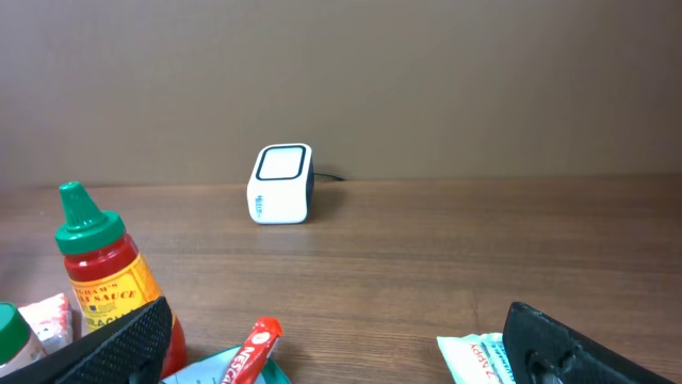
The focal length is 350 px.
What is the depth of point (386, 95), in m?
0.568
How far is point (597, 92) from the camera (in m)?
0.519
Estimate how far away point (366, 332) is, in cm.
32.5
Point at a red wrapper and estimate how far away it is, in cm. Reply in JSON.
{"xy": [249, 361], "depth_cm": 27.1}
